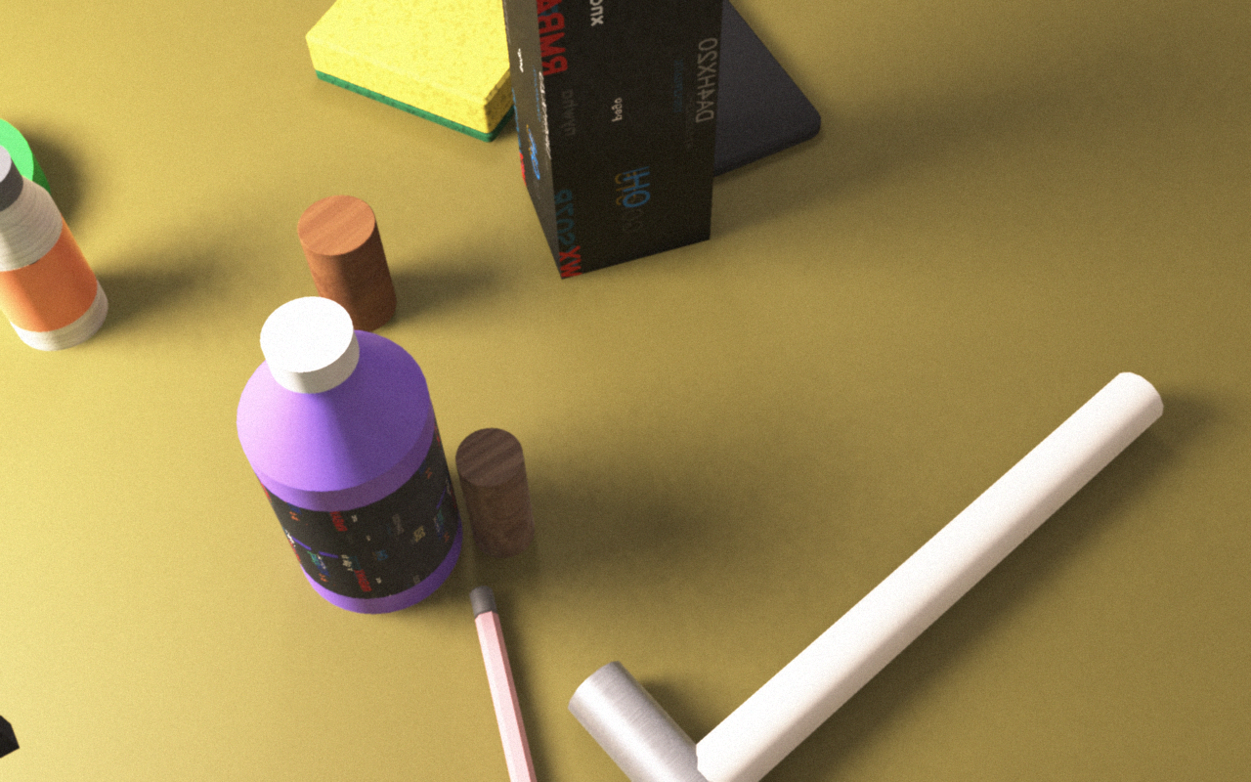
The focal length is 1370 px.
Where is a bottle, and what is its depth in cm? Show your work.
Location: (351, 459)
Opposite edges: (266, 494), (434, 413)
Span in pixels = sqrt((434 - 266)**2 + (494 - 413)**2) = 187 px
Actual span ~ 6.6 cm
Distance from the camera = focal length * actual span / span in pixels = 1370 * 6.6 / 187 = 48.4 cm
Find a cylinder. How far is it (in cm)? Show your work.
Location: (348, 259)
Opposite edges: (313, 276), (384, 252)
Span in pixels = sqrt((384 - 313)**2 + (276 - 252)**2) = 75 px
Actual span ~ 3.3 cm
Distance from the camera = focal length * actual span / span in pixels = 1370 * 3.3 / 75 = 60.3 cm
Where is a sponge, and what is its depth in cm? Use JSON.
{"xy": [421, 59], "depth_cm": 68.8}
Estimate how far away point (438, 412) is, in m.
0.61
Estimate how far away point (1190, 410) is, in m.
0.60
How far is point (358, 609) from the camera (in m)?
0.55
